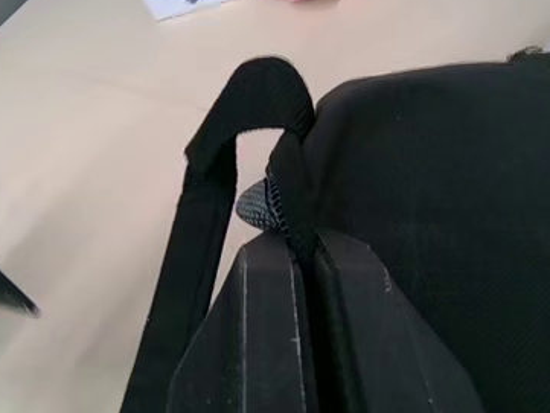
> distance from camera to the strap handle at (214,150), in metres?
0.127 m
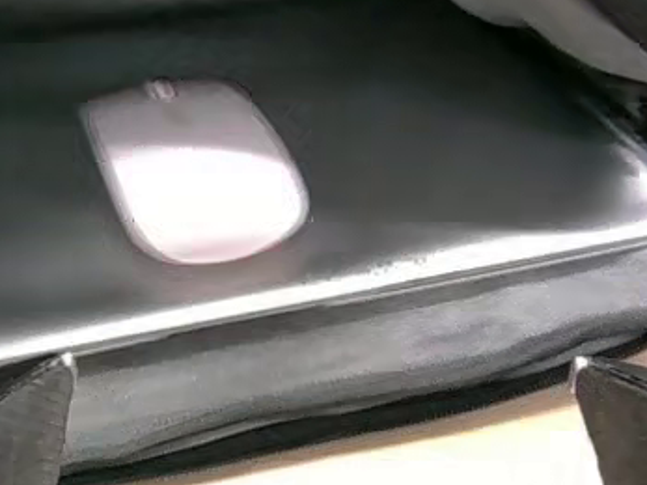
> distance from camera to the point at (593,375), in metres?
0.105 m
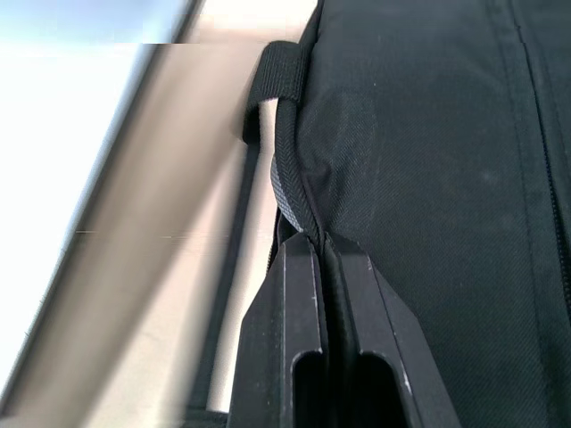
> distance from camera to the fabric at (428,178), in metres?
0.115 m
